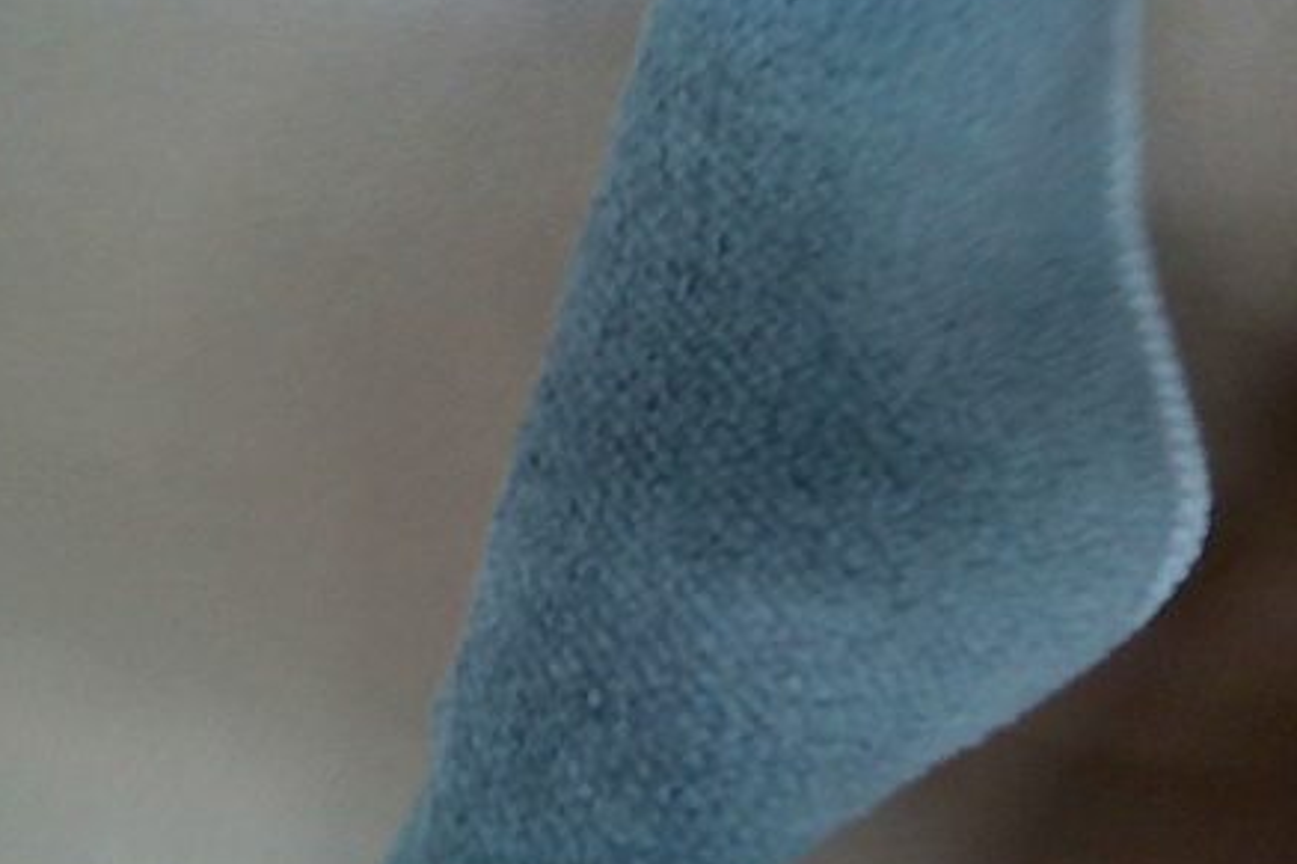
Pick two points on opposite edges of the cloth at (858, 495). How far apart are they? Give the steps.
True size ≈ 10.9 cm
Edge pixels: (534, 393), (1168, 593)
Apparent size = √((1168 − 534)² + (593 − 393)²) = 665 px
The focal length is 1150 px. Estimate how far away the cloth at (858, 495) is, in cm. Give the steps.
Distance from the camera = focal length × true size ÷ apparent size = 1150 × 10.9 ÷ 665 = 18.8 cm
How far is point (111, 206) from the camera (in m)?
0.195
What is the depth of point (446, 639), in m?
0.218
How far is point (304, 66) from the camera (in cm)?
18.0
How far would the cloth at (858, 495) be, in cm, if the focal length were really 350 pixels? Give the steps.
Distance from the camera = focal length × true size ÷ apparent size = 350 × 10.9 ÷ 665 = 5.7 cm
